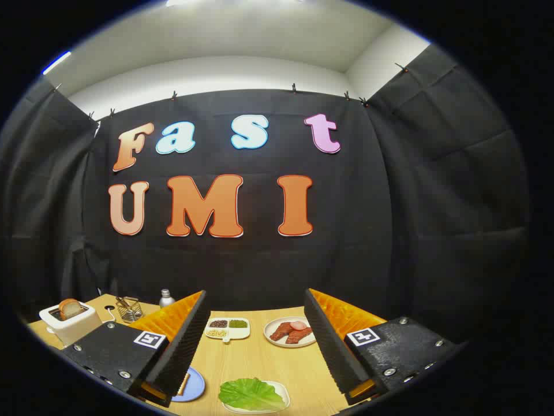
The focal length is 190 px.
What distance is pixel (122, 164) from the camera at, in cm? Answer: Somewhere near 78.1 cm.
Let me know the depth of the white divided dish at (227, 328). I need it in cm. Answer: Roughly 50.7 cm from the viewpoint.
How far is the white divided dish at (227, 328) from the small metal bottle at (166, 298), in cm? Answer: The distance is about 24.1 cm.
